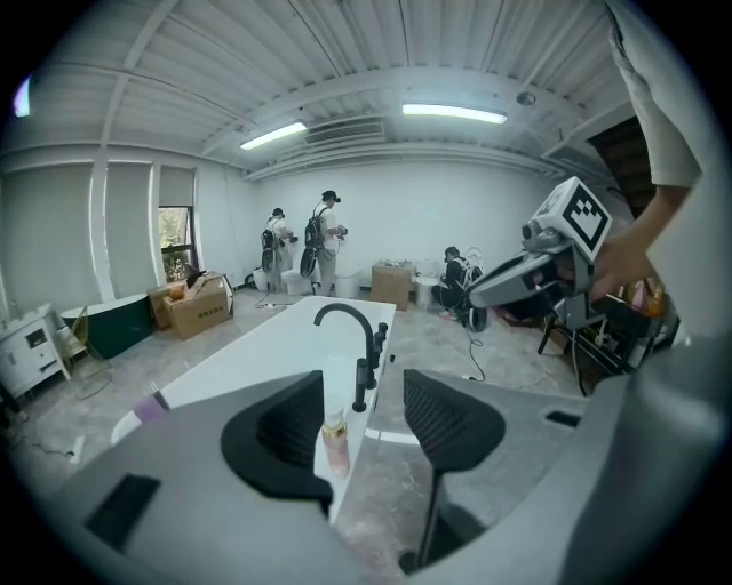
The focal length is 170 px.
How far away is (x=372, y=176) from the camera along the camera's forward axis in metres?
2.977

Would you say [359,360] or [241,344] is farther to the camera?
[241,344]

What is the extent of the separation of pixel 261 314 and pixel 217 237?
217.0 centimetres

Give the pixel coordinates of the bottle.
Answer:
(335,441)

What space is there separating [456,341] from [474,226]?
219.1 cm

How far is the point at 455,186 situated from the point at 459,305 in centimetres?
215.9

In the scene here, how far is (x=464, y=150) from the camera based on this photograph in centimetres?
210.0

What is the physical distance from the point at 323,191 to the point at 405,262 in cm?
225.9

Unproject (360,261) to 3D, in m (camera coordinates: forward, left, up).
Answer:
(3.468, 0.096, 0.588)

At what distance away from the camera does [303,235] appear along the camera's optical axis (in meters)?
3.642

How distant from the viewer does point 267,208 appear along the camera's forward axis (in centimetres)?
369.8

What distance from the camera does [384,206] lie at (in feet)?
10.104

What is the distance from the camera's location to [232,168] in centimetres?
279.4

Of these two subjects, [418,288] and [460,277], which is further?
[418,288]

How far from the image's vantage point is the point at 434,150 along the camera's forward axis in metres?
2.274

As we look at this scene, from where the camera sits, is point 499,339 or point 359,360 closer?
point 359,360

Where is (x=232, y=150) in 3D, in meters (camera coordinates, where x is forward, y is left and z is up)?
(2.269, 2.561, 2.704)

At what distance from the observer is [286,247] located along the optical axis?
3.349m
